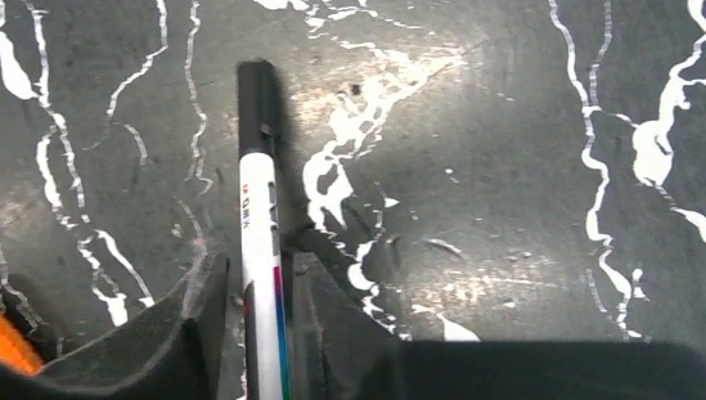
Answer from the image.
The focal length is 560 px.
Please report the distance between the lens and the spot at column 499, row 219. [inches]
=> Somewhere near 7.7 inches.
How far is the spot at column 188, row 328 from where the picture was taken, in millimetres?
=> 109 millimetres from the camera.
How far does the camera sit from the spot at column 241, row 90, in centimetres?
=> The camera is 18.4 centimetres from the spot at column 241, row 90.
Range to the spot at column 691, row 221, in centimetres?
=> That's 19.4 centimetres.
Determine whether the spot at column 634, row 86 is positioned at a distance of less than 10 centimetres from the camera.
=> no
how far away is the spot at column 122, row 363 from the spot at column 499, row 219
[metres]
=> Close to 0.139 metres.
